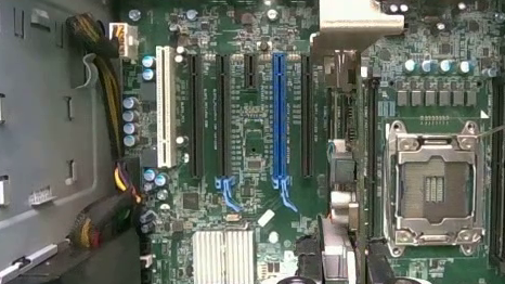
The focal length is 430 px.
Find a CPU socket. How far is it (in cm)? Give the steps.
Pixel: (431, 180)
Endpoints: (432, 134), (432, 245)
Span in the image = 245 - 134 = 111 px
True span ≈ 8.3 cm
Distance from the camera = focal length × true span / span in the image = 430 × 8.3 / 111 = 32.2 cm
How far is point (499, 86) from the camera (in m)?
0.317
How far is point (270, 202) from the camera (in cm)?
31.8
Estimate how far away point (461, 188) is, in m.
0.321
